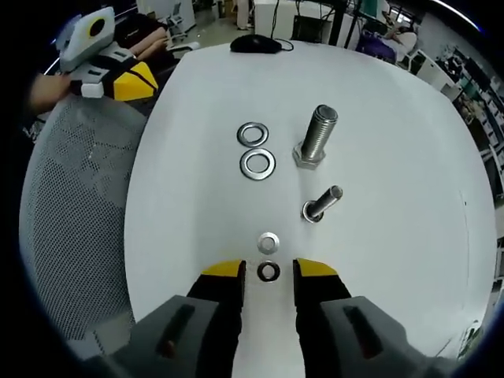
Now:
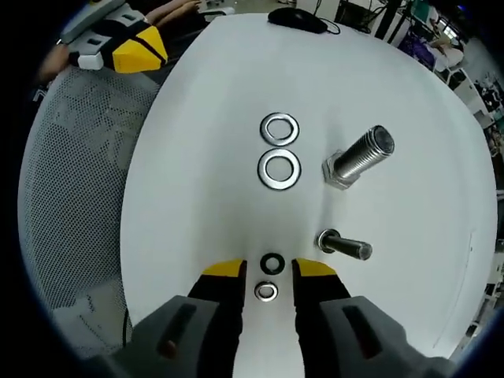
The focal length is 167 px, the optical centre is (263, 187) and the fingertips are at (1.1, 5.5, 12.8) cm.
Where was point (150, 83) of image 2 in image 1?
[138, 115]
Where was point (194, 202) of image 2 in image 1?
[190, 205]
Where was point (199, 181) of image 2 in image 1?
[193, 186]
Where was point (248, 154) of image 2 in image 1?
[230, 157]
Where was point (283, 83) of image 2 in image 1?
[250, 99]
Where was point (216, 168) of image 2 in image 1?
[206, 172]
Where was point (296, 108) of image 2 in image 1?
[263, 116]
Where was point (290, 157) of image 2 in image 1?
[265, 153]
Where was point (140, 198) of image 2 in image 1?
[141, 214]
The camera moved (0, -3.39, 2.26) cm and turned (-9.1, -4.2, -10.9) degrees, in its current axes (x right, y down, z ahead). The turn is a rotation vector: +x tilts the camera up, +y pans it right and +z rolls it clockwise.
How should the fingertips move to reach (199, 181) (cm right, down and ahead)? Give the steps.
Match in image 1: (193, 186)
Lens distortion: small
Corrected for the turn = (193, 186) rotated by (9.1, 4.2, 10.9) degrees = (210, 148)
Parallax in y = 148 - 181 = -33 px
Pixels from centre = 148 - 187 = -39 px
Depth = (focal length * move down - pixels from centre * move ahead) / parallax = (167 * (-3.39) - (-39) * 2.26) / (-33) = (-566.13 - (-88.14)) / (-33) = -477.99 / (-33) = 14.5 cm
Right of the camera ≈ -5.8 cm
Down from the camera ≈ -0.5 cm
Offset = (right, down, depth) - fingertips = (-5.8, -0.5, 14.5) - (1.1, 5.5, 12.8) = (-6.9, -6.0, 1.7) cm
Would closing now pinch that exact spot? no
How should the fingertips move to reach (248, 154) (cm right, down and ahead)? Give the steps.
Match in image 1: (230, 157)
Lens distortion: small
Corrected for the turn = (230, 157) rotated by (9.1, 4.2, 10.9) degrees = (250, 124)
Parallax in y = 124 - 154 = -30 px
Pixels from centre = 124 - 187 = -63 px
Depth = (focal length * move down - pixels from centre * move ahead) / parallax = (167 * (-3.39) - (-63) * 2.26) / (-30) = (-566.13 - (-142.38)) / (-30) = -423.75 / (-30) = 14.1 cm
Right of the camera = (x - centre x) * depth / focal length = (248 - 263) * 14.1 / 167 = -1.3 cm
Down from the camera = (y - centre y) * depth / focal length = (154 - 187) * 14.1 / 167 = -2.8 cm
Offset = (right, down, depth) - fingertips = (-1.3, -2.8, 14.1) - (1.1, 5.5, 12.8) = (-2.4, -8.3, 1.3) cm
Would closing now pinch that exact spot? no
